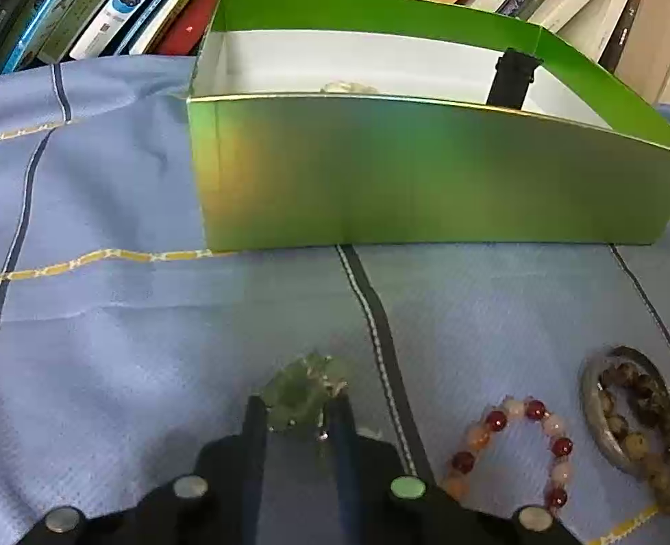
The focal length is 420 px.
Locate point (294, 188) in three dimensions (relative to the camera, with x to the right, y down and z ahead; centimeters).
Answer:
(-1.5, -3.2, 15.7)

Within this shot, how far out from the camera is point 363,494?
72mm

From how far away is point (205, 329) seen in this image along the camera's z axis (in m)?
0.152

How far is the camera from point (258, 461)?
0.085 m

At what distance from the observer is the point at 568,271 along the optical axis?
0.197 metres

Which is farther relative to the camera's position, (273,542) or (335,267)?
(335,267)

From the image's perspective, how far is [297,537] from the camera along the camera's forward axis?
108 millimetres

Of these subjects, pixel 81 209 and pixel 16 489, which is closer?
pixel 16 489

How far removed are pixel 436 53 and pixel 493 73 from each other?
0.059 metres

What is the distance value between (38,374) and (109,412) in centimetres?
3.7

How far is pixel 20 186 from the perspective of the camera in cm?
19.7

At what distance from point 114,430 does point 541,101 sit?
39.1 cm

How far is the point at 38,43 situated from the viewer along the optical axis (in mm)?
233

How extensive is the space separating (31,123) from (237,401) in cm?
27.1

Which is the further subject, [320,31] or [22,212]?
[320,31]

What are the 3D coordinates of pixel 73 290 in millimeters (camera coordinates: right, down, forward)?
(-112, 6, 156)

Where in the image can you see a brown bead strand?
(639, 428)

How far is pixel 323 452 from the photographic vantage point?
5.02 inches
